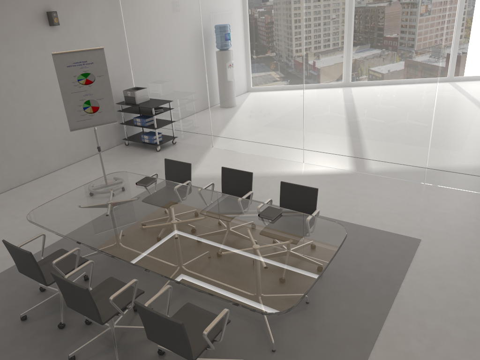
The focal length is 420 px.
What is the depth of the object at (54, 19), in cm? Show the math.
Opposite edges: (51, 11), (54, 25)
Real size ≈ 24.2 cm
Apparent size = sqrt((54 - 51)^2 + (25 - 11)^2) = 14 px
Distance = focal length * real size / apparent size = 420 * 24.2 / 14 = 726.0 cm
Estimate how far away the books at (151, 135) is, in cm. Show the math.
Opposite edges: (141, 135), (161, 135)
Real size ≈ 39.9 cm
Apparent size = 161 - 141 = 20 px
Distance = focal length * real size / apparent size = 420 * 39.9 / 20 = 837.9 cm
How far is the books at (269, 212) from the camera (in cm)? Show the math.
Opposite edges: (260, 211), (279, 216)
Real size ≈ 18.4 cm
Apparent size = sqrt((279 - 260)^2 + (216 - 211)^2) = 20 px
Distance = focal length * real size / apparent size = 420 * 18.4 / 20 = 386.4 cm
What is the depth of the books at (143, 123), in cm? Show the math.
Opposite edges: (133, 122), (154, 122)
Real size ≈ 39.1 cm
Apparent size = 154 - 133 = 21 px
Distance = focal length * real size / apparent size = 420 * 39.1 / 21 = 782.0 cm
